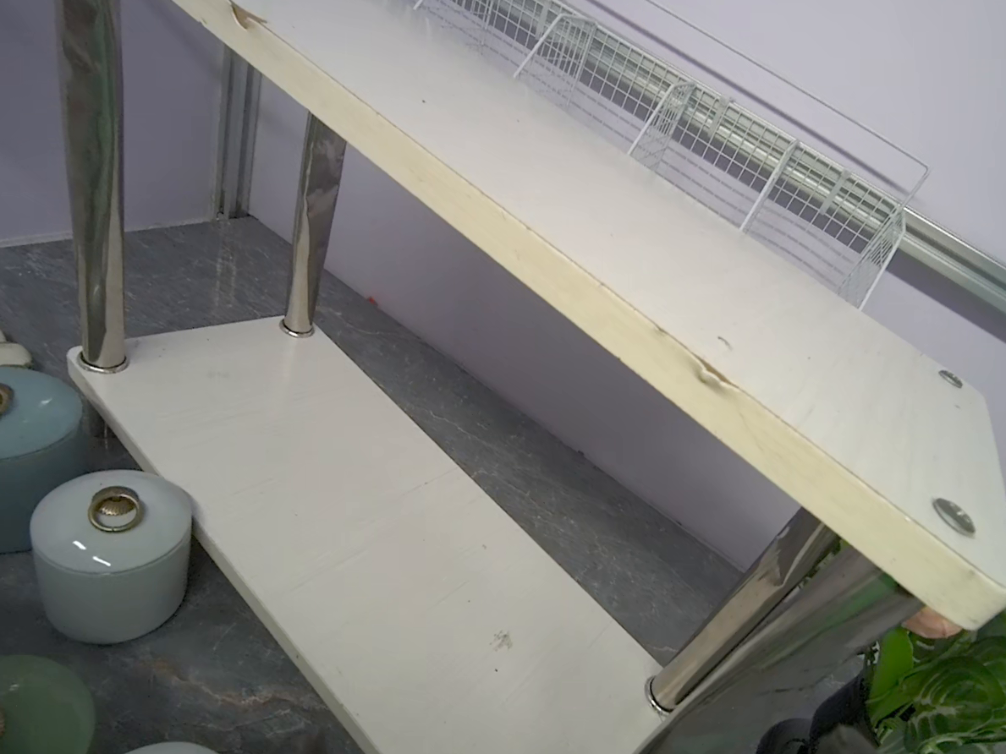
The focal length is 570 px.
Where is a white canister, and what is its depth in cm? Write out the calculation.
Position in the image: (113, 519)
Edge pixels: (111, 470), (111, 642)
Span in the image = 642 - 470 = 172 px
True span ~ 10.1 cm
Depth = focal length * true span / span in the image = 570 * 10.1 / 172 = 33.5 cm
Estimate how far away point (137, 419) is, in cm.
41.3
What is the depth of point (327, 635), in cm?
35.9
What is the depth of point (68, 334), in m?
0.526
